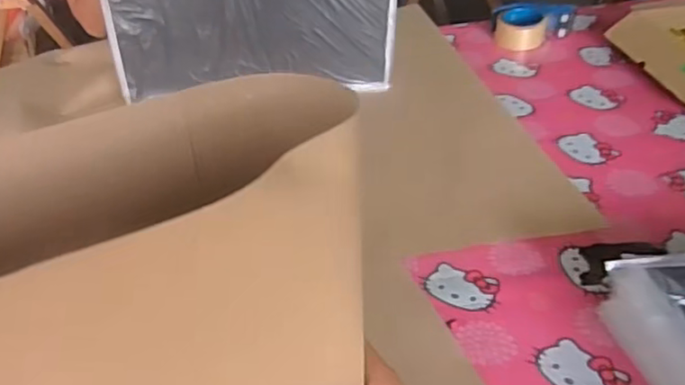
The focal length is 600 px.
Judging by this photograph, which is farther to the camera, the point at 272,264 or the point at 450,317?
the point at 450,317

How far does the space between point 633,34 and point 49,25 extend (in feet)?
7.224

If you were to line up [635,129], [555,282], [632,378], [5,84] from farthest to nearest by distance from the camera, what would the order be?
[5,84], [635,129], [555,282], [632,378]

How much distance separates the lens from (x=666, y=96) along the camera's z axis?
1.224m

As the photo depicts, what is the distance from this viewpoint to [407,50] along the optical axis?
1.296m

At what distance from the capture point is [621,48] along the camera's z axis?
51.92 inches

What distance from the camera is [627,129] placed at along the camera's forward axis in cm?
114.8

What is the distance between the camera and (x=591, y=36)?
4.602 ft

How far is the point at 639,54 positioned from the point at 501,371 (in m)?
0.797

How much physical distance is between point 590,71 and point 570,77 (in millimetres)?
51

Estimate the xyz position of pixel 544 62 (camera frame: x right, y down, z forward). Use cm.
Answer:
(41.4, -28.1, 135.9)

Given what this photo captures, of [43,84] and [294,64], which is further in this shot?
[43,84]

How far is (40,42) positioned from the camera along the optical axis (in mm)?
2428

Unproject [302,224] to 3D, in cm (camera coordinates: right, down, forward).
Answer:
(-1.7, 1.2, 23.8)

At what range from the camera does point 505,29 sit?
1410 millimetres

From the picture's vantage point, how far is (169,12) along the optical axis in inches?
42.40

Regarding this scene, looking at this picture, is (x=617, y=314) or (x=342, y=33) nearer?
(x=617, y=314)

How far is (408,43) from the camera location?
52.03 inches

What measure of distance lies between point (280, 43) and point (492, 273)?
578mm

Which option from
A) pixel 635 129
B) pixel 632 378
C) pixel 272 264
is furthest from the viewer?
pixel 635 129

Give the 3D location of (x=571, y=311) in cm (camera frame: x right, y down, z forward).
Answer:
(27.7, 14.7, 83.8)

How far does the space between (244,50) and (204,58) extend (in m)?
0.082

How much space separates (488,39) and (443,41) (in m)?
0.138
